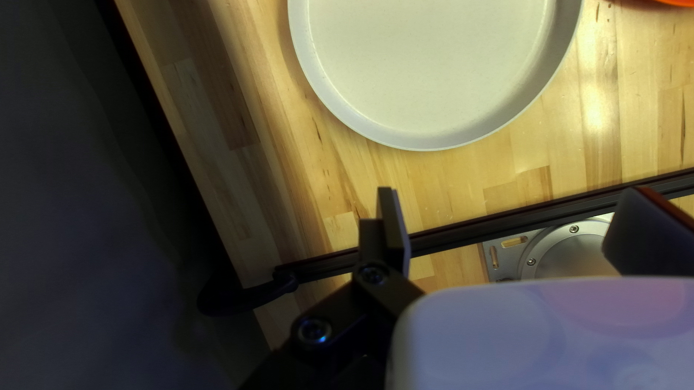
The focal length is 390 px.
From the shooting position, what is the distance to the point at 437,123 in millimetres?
378

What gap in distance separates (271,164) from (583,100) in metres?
0.31

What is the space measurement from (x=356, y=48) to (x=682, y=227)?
29.8 cm

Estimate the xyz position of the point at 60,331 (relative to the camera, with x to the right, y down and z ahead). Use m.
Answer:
(-0.245, 0.108, 0.329)

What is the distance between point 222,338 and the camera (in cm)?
50.1

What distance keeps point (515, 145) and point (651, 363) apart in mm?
358

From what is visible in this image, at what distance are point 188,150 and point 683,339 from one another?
0.41 metres

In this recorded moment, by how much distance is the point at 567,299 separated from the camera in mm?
75

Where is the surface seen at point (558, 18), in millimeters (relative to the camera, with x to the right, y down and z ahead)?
(186, -164, 337)

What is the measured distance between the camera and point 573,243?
390 mm

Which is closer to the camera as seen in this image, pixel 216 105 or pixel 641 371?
pixel 641 371

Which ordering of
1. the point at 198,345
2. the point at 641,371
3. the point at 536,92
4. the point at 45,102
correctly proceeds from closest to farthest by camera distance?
the point at 641,371, the point at 536,92, the point at 45,102, the point at 198,345

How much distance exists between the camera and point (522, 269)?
0.43 metres

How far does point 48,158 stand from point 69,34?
155mm

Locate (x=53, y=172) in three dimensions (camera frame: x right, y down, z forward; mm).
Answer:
(-279, -31, 366)

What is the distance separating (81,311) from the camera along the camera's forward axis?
1.159 ft

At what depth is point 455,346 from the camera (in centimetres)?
6.8

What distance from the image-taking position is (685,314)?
70 mm

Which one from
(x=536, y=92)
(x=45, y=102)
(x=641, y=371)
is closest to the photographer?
(x=641, y=371)

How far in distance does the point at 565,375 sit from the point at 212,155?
39.1 centimetres

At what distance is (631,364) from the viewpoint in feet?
0.20

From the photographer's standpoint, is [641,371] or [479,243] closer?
[641,371]

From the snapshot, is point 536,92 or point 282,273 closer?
point 536,92
